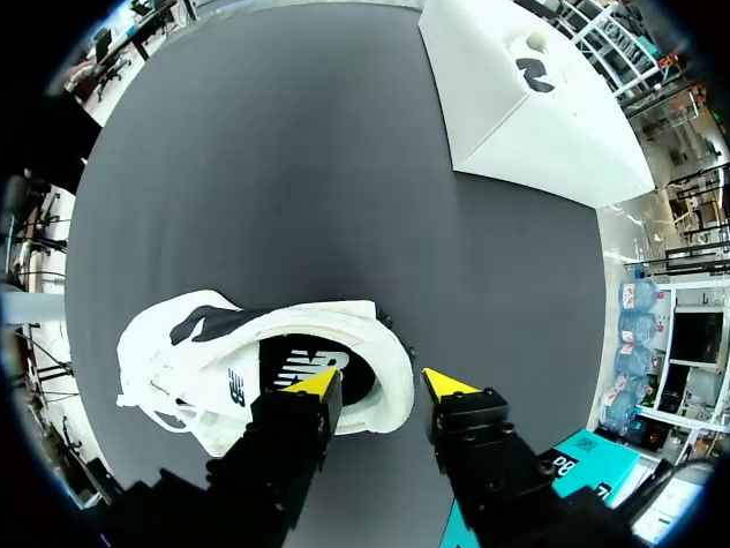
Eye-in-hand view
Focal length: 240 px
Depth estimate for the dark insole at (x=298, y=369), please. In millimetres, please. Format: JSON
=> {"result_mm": 167}
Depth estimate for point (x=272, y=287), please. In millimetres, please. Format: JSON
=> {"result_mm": 210}
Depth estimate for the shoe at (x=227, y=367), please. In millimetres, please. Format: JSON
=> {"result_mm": 125}
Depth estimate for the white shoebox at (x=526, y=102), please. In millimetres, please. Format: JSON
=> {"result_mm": 108}
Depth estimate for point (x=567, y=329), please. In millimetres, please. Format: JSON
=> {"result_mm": 242}
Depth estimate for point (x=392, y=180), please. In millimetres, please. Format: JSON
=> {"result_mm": 230}
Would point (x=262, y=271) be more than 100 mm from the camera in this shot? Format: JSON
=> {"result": true}
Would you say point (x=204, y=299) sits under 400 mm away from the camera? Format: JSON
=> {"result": true}
